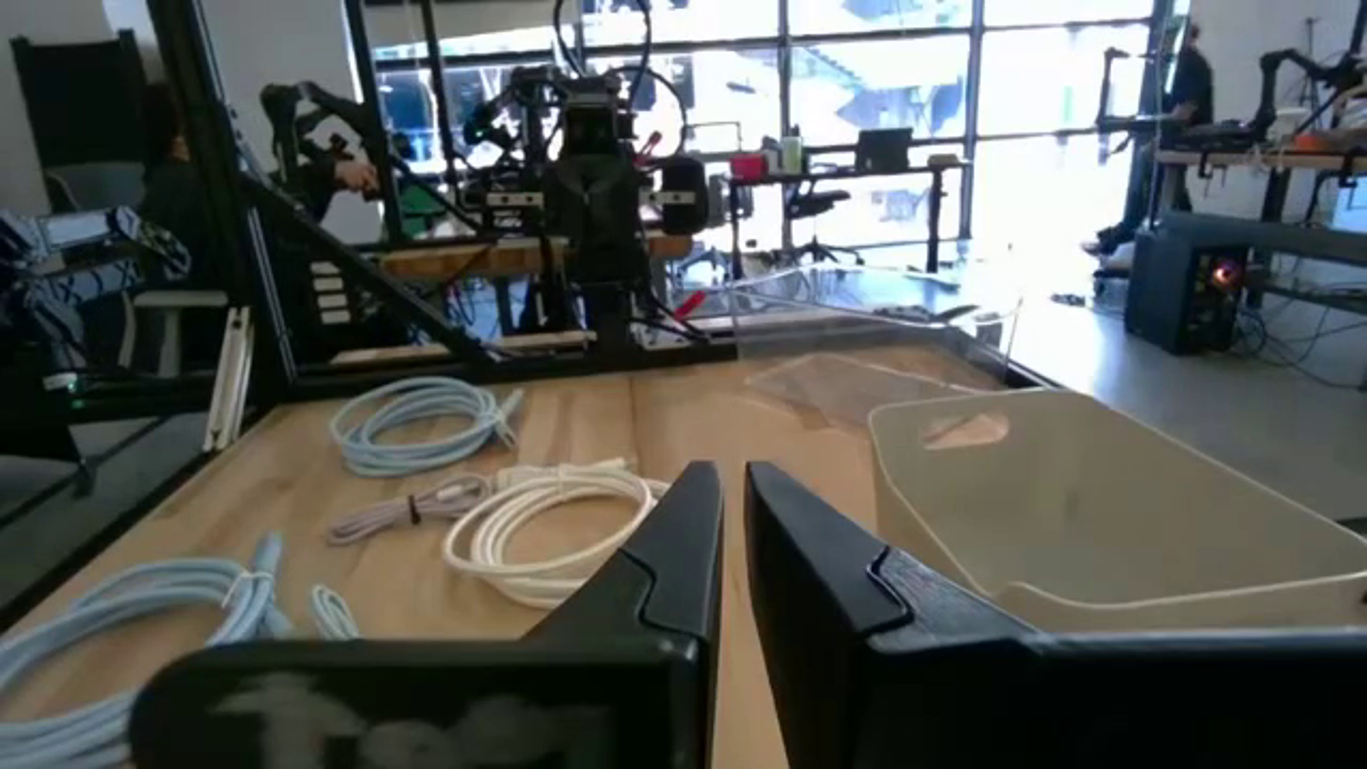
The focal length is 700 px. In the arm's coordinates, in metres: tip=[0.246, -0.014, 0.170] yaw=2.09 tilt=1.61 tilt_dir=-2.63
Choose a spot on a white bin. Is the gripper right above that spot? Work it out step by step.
White bin: at (1047, 500)
Where the gripper would land: below the image
Gap right in the image ≈ 0.200 m
Gap up in the image ≈ 0.287 m
Image right, in the arm's axes = (cos(yaw), sin(yaw)) = (cos(2.09), sin(2.09)) = (-0.496, 0.868)
Image up, in the arm's axes = (-sin(yaw), cos(yaw)) = (-0.868, -0.496)
Move = gap right * image right + gap up * image up = 0.200 * (-0.496, 0.868) + 0.287 * (-0.868, -0.496) = (-0.348, 0.031) m
New position = tip + move = (0.246, -0.014) + (-0.348, 0.031) = (-0.102, 0.017) m
Length of the move = sqrt((-0.348)^2 + 0.031^2) = 0.349 m
Lined up (within 0.02 m)? 0.349 >= 0.02, so no
